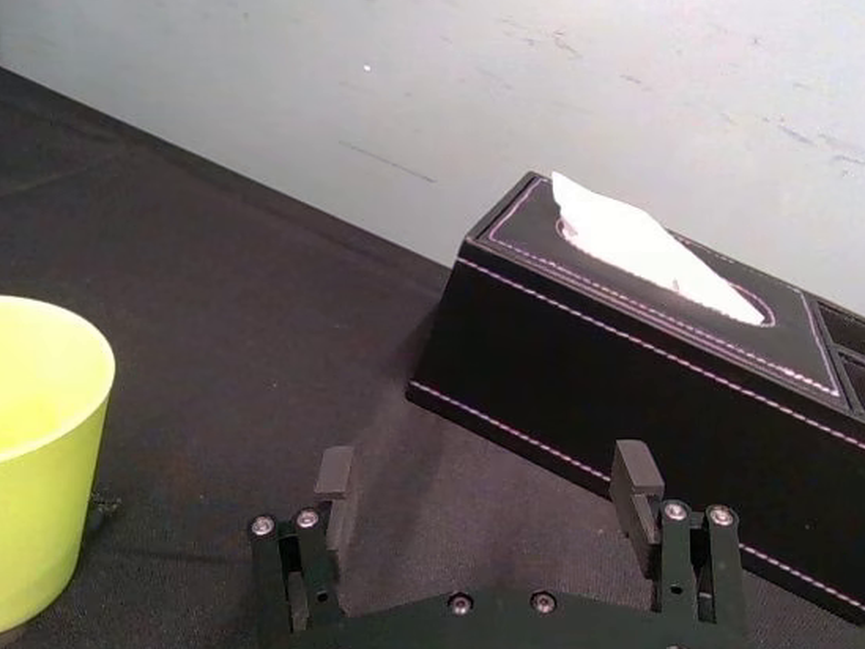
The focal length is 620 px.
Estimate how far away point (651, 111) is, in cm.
58.7
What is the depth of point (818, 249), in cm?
59.3
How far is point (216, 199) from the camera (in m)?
0.417
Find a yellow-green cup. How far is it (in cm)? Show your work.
Pixel: (24, 369)
Endpoints: (25, 300), (25, 621)
Size in the image = 621 − 300 = 321 px
Physical size ≈ 9.2 cm
Distance from the camera = focal length × physical size ÷ size in the image = 620 × 9.2 ÷ 321 = 17.8 cm
